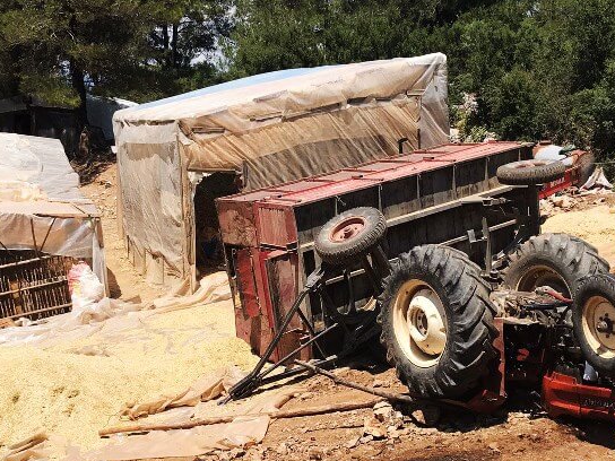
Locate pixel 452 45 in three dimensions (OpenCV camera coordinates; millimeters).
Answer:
(4290, -5442, 26188)

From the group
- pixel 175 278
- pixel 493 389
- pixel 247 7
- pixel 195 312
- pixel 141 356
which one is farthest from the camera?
pixel 247 7

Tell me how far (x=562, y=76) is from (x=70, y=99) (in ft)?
48.7

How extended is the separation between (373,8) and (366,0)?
0.82 meters

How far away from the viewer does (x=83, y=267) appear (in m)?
12.6

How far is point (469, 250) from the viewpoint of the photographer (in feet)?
31.6

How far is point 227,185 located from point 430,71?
13.6 ft

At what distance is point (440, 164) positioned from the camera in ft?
33.0

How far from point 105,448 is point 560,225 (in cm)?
820

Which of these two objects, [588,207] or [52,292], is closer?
[52,292]

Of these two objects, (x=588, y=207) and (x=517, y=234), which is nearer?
(x=517, y=234)

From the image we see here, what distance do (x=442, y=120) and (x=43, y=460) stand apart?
10.8 metres

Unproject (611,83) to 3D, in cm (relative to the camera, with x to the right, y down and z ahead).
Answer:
(621, -301, 1808)

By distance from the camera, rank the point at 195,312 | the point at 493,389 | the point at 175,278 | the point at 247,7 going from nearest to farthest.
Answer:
the point at 493,389 < the point at 195,312 < the point at 175,278 < the point at 247,7

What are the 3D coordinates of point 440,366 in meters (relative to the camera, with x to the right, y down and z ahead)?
(0.94, 0.97, 6.20)

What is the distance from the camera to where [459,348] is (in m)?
6.04

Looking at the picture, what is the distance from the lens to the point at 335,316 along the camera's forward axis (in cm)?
862

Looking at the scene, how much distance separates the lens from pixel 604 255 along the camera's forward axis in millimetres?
11681

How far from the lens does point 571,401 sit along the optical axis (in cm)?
588

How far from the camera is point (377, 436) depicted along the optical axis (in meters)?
6.69

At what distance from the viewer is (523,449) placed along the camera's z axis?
5920 mm

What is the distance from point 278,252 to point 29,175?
10310 millimetres

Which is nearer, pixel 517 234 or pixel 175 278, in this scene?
pixel 517 234
